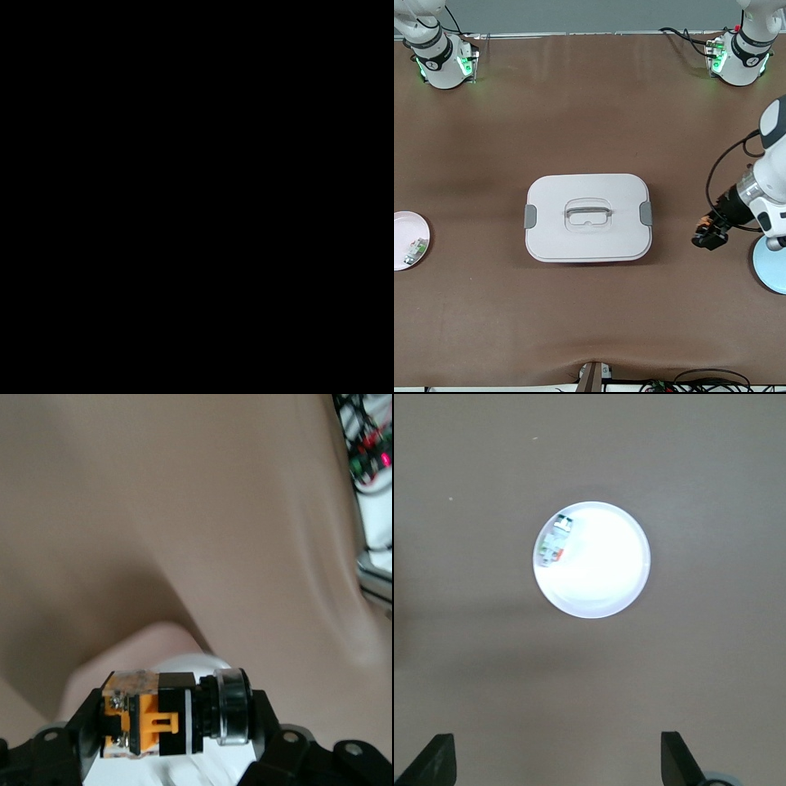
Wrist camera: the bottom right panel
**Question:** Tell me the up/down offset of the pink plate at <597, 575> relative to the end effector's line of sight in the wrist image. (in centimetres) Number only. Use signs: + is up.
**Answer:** 7.2

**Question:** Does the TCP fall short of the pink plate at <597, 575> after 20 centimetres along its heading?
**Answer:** yes

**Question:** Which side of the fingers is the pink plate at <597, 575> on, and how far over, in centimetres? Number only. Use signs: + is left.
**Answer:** -4.2

